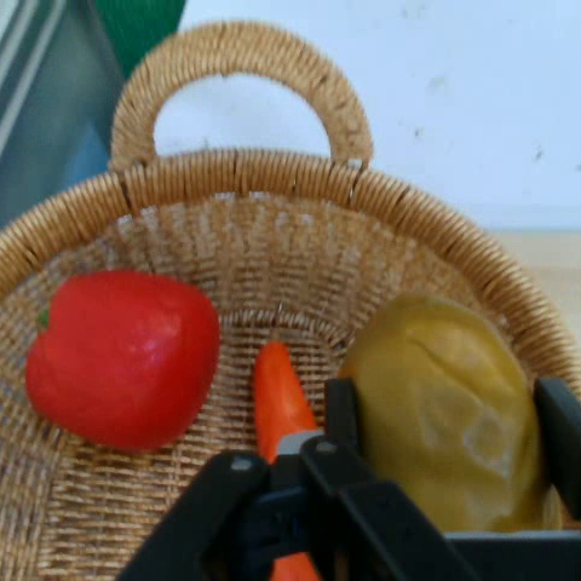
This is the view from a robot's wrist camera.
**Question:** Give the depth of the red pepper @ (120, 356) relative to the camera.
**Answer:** 27.8 cm

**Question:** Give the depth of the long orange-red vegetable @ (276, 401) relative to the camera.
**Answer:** 30.4 cm

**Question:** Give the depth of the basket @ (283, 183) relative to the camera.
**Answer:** 31.8 cm

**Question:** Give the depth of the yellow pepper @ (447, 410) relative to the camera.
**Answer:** 16.7 cm

